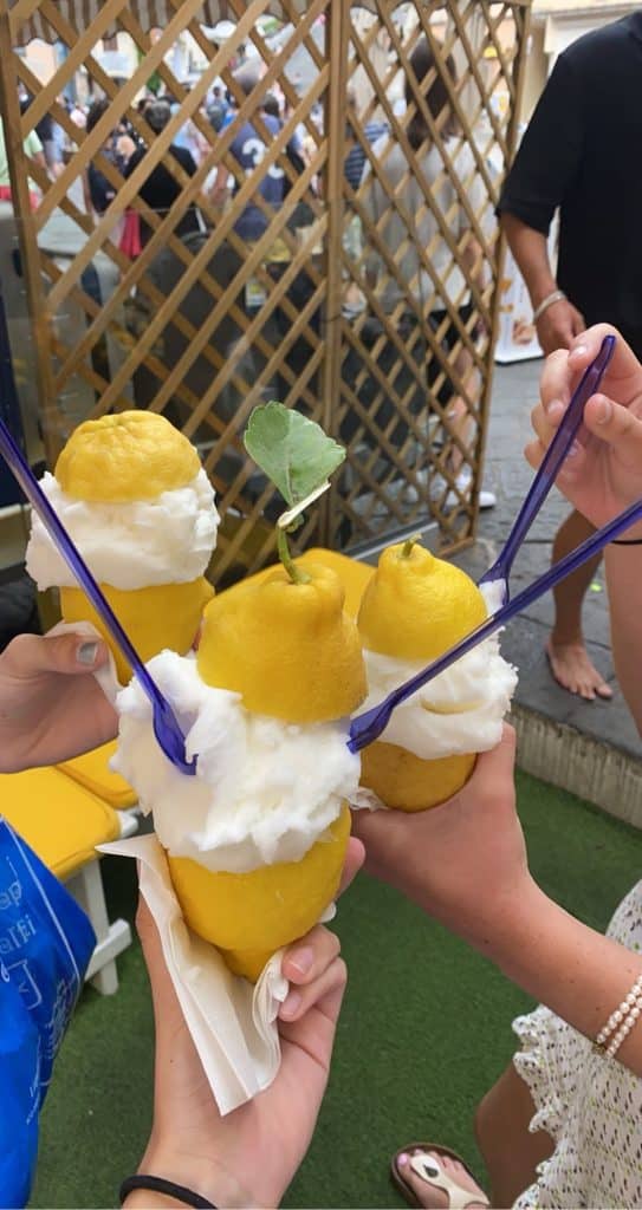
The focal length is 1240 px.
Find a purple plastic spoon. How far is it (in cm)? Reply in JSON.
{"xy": [548, 472], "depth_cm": 55.8}
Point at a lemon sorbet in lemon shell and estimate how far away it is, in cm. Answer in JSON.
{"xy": [255, 762], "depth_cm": 49.1}
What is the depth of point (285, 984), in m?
0.534
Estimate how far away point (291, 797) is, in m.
0.492
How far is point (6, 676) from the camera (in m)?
0.670
